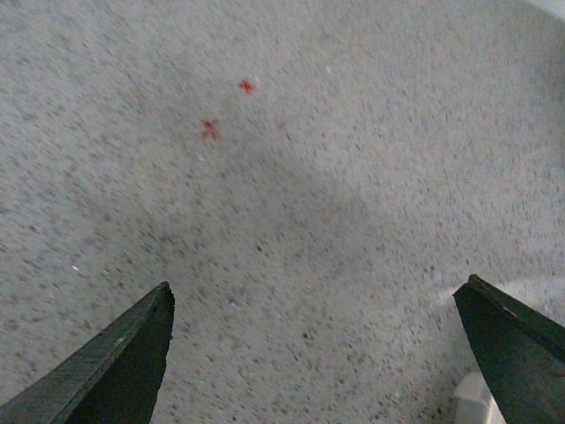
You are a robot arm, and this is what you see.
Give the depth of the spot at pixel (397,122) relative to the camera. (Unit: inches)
10.2in
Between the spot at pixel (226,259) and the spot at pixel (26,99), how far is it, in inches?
6.0in
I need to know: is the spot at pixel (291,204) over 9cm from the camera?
yes
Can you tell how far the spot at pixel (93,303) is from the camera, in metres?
0.167m
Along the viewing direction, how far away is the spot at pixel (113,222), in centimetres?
18.6cm
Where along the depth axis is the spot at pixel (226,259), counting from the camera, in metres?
0.189m
